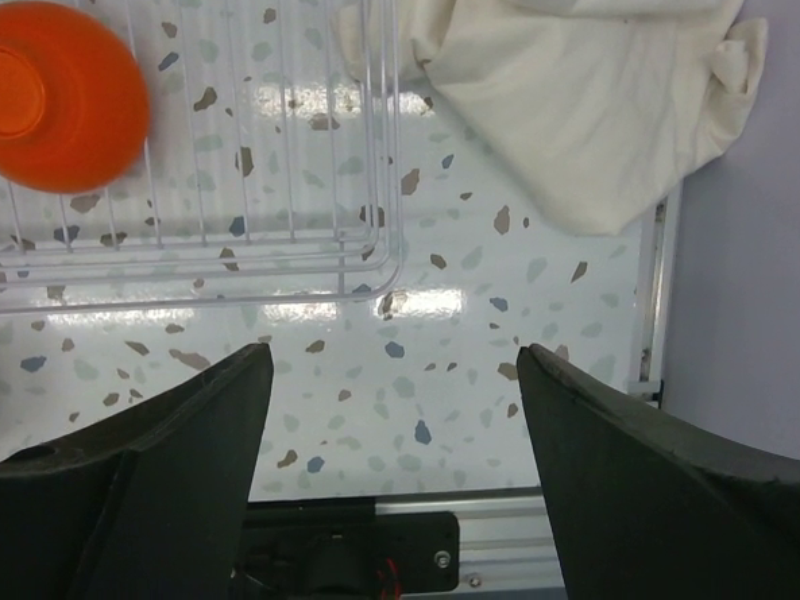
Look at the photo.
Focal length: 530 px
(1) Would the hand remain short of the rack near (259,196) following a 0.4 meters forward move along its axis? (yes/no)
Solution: no
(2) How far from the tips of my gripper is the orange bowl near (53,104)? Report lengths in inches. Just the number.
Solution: 10.0
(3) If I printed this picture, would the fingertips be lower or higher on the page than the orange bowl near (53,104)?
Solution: lower
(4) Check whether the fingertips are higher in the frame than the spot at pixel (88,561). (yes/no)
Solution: yes
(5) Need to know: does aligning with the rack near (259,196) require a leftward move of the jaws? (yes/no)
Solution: yes
